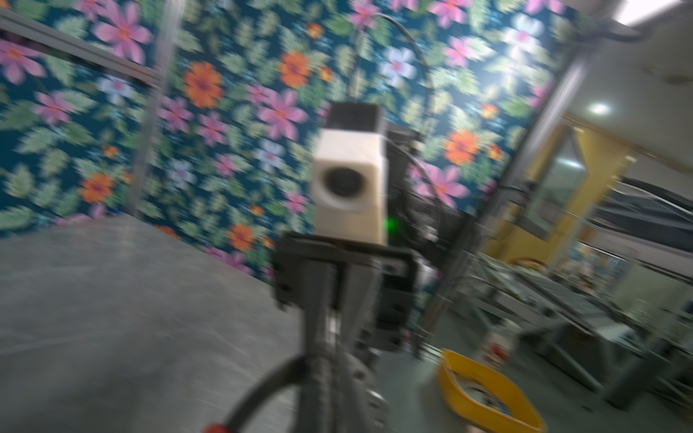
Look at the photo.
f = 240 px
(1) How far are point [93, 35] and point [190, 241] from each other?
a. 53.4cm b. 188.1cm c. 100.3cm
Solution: a
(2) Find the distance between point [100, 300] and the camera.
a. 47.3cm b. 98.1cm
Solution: a
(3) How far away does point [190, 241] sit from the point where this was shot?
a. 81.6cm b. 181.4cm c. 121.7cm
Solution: a
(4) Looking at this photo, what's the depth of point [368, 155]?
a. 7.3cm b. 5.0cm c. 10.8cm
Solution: c
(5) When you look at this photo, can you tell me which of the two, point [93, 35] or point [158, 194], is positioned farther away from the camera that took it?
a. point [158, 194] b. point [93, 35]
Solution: a
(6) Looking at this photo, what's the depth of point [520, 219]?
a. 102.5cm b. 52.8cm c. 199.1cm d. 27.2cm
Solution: b
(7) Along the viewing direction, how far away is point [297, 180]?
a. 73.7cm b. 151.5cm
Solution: a
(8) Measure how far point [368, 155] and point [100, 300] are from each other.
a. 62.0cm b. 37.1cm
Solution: a
